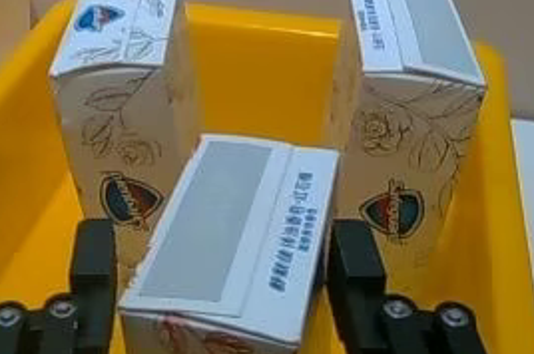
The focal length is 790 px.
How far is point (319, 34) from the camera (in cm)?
30.8
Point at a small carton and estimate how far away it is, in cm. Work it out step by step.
Pixel: (216, 307)
Edges: (141, 266), (311, 296)
Size in the image = √((311 − 141)² + (296 − 266)²) = 173 px
True size ≈ 3.4 cm
Depth = focal length × true size ÷ size in the image = 790 × 3.4 ÷ 173 = 15.5 cm
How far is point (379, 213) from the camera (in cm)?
24.5
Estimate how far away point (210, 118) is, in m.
0.338
